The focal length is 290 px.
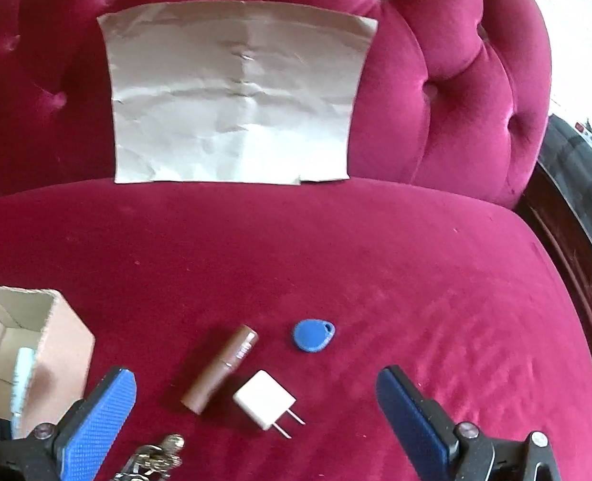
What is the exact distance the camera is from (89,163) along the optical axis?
346mm

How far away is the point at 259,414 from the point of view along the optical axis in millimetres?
157

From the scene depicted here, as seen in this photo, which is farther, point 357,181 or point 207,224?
point 357,181

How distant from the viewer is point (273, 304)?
9.42 inches

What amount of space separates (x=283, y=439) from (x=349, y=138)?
1.151ft

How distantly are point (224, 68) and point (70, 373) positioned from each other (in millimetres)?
340

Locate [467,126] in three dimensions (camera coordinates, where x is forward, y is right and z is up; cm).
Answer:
(37.6, 26.7, 18.3)

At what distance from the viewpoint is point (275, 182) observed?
0.361 meters

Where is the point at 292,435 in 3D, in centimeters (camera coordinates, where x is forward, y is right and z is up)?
(16.8, 0.1, -13.1)

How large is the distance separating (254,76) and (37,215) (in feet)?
1.124

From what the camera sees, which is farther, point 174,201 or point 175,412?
point 174,201

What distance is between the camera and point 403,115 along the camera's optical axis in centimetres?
36.5

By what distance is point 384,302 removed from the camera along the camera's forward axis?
25.4 centimetres

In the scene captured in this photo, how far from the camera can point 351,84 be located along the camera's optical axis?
33.0 centimetres

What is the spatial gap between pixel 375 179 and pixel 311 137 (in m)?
0.112

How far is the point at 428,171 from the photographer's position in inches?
16.40

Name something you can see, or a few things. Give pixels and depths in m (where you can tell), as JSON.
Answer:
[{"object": "tufted backrest", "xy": [453, 70], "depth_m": 0.332}, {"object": "white plug adapter", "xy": [266, 400], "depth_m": 0.163}, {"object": "box", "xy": [62, 348], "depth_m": 0.136}, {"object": "blue key fob", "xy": [313, 333], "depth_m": 0.220}, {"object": "key ring", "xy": [151, 470]}, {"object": "brown lipstick tube", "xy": [221, 369], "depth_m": 0.182}]
